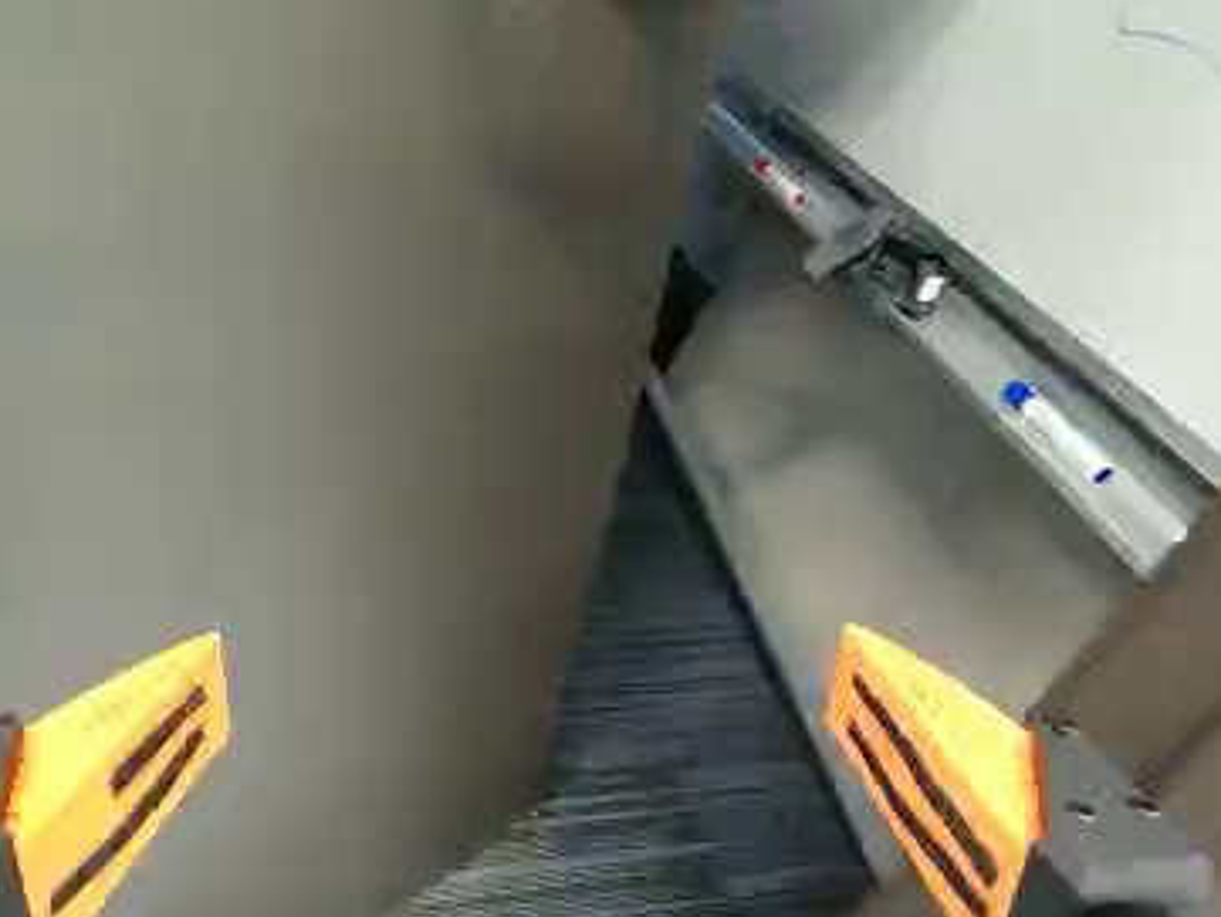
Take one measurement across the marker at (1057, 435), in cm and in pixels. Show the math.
True span ~ 12.0 cm
Endpoints: (1007, 385), (1105, 483)
Span in pixels = sqrt((1105 - 1007)**2 + (483 - 385)**2) = 139 px
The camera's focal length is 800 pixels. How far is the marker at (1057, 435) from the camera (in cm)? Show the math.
Distance = focal length * true span / span in pixels = 800 * 12.0 / 139 = 69.1 cm
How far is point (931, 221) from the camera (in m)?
0.839
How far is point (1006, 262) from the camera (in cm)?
74.9
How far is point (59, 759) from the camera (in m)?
0.132
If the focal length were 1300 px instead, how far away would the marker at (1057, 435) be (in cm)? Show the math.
Distance = focal length * true span / span in pixels = 1300 * 12.0 / 139 = 112.2 cm
